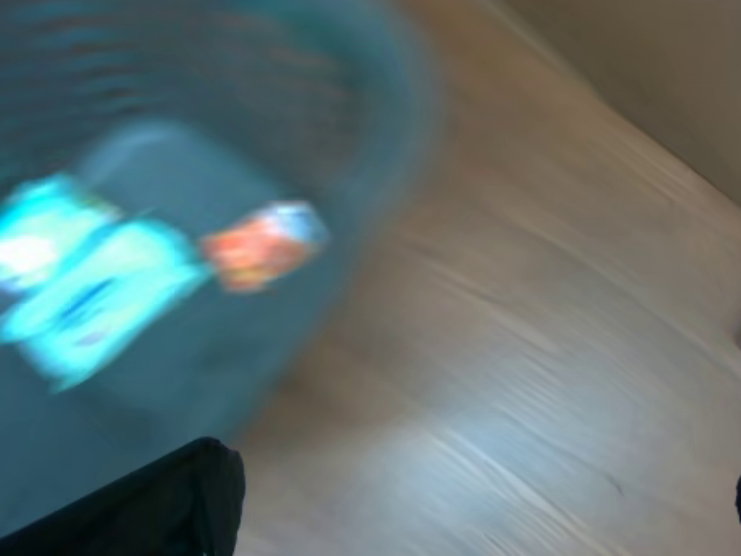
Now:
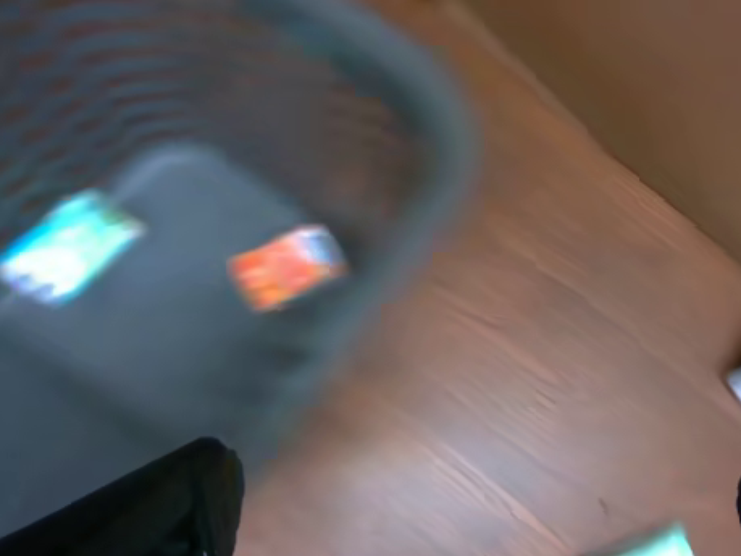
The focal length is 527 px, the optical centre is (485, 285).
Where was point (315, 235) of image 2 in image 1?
[296, 211]
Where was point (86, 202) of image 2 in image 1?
[55, 187]
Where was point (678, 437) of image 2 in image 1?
[694, 408]
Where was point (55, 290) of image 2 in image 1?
[27, 280]
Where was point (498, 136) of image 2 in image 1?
[490, 98]
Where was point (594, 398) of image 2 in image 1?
[602, 371]
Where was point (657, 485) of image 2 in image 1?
[672, 460]
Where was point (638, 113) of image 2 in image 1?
[641, 64]
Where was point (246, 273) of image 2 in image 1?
[223, 255]
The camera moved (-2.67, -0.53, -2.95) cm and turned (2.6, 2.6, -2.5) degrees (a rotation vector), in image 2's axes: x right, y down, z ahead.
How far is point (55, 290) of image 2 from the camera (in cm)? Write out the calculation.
Match in image 1: (27, 280)
Lens distortion: small
Without the rotation = (27, 280) rotated by (-2.6, -2.6, 2.5) degrees = (-16, 283)
Shift in x = -16 - 55 = -71 px
Pixels from centre = -16 - 485 = -501 px
Depth = (focal length * move right - pixels from centre * move ahead) / shift = (527 * (-2.67) - (-501) * (-2.95)) / (-71) = (-1407.09 - 1477.95) / (-71) = -2885.04 / (-71) = 40.6 cm
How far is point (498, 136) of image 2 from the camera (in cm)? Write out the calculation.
Match in image 1: (490, 98)
Lens distortion: small
Without the rotation = (490, 98) rotated by (-2.6, -2.6, 2.5) degrees = (474, 124)
Shift in x = 474 - 498 = -24 px
Pixels from centre = 474 - 485 = -11 px
Depth = (focal length * move right - pixels from centre * move ahead) / shift = (527 * (-2.67) - (-11) * (-2.95)) / (-24) = (-1407.09 - 32.45) / (-24) = -1439.54 / (-24) = 60.0 cm
